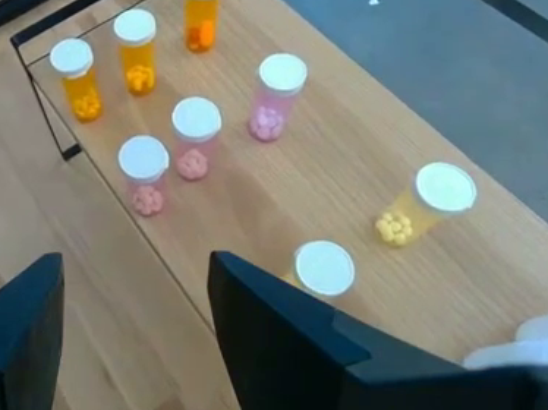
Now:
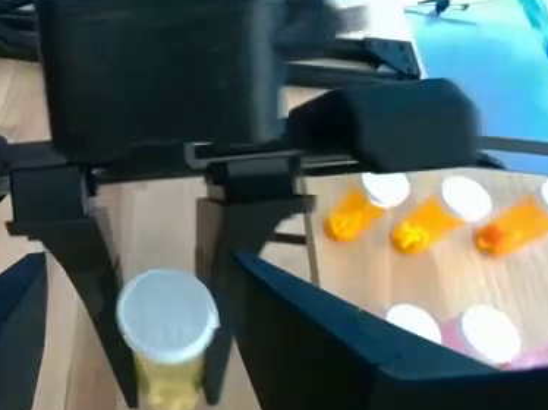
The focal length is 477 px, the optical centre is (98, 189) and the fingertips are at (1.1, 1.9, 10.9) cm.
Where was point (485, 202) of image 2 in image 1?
[152, 19]
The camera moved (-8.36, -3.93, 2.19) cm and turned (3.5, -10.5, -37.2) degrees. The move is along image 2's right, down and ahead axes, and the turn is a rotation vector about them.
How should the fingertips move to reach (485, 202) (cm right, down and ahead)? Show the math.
Same point in image 1: (152, 19)
Lens distortion: small
Corrected for the turn = (152, 19) rotated by (-3.5, 10.5, 37.2) degrees = (324, 138)
Parallax in x = 324 - 485 = -161 px
Pixels from centre = 324 - 98 = 226 px
Depth = (focal length * move right - pixels from centre * move ahead) / parallax = (477 * (-8.36) - 226 * 2.19) / (-161) = (-3987.72 - 494.94) / (-161) = -4482.66 / (-161) = 27.8 cm
Right of the camera ≈ 22.9 cm
Down from the camera ≈ 0.8 cm
From the fingertips = (right, down, depth) - fingertips = (22.9, 0.8, 27.8) - (1.1, 1.9, 10.9) = (21.8, -1.1, 16.9) cm
Is that point where the fingertips would close? no
